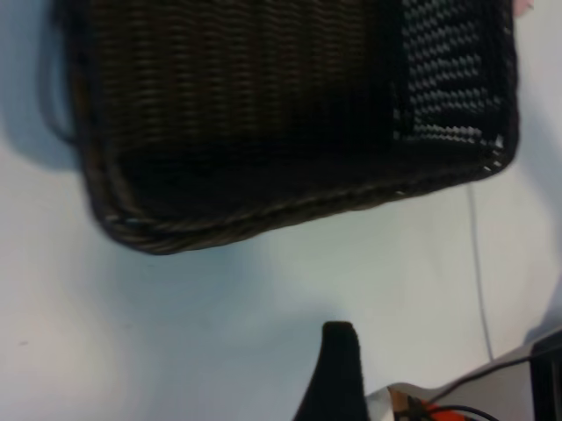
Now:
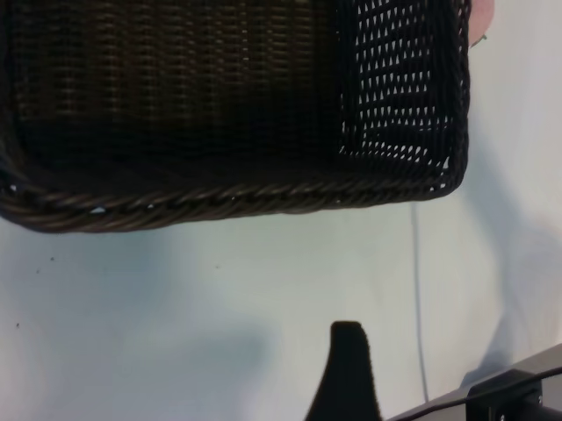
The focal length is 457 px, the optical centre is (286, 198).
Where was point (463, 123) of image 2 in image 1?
[512, 101]
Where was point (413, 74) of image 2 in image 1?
[461, 59]
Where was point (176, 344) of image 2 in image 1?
[262, 324]
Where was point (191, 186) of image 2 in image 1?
[271, 198]
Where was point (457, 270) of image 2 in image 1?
[515, 234]
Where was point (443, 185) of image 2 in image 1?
[496, 163]
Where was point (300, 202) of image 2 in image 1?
[365, 200]
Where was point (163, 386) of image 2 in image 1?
[255, 361]
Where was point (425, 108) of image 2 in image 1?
[475, 90]
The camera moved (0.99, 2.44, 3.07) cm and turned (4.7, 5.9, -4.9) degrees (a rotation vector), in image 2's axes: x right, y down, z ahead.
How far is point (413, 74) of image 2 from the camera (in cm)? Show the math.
Same point in image 1: (461, 59)
Lens distortion: small
With the camera's turn undone = (461, 59) rotated by (-4.7, -5.9, 4.9) degrees = (415, 116)
Disparity in y = 116 - 74 = 42 px
Pixels from centre = 116 - 198 = -82 px
Depth = (focal length * move down - pixels from centre * move ahead) / disparity = (457 * 2.44 - (-82) * 3.07) / 42 = (1115.08 - (-251.74)) / 42 = 1366.82 / 42 = 32.5 cm
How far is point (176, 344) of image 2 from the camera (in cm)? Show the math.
Same point in image 1: (262, 324)
Lens distortion: small
With the camera's turn undone = (262, 324) rotated by (-4.7, -5.9, 4.9) degrees = (200, 362)
Disparity in x = 200 - 176 = 24 px
Pixels from centre = 200 - 286 = -86 px
Depth = (focal length * move right - pixels from centre * move ahead) / disparity = (457 * 0.99 - (-86) * 3.07) / 24 = (452.43 - (-264.02)) / 24 = 716.45 / 24 = 29.9 cm
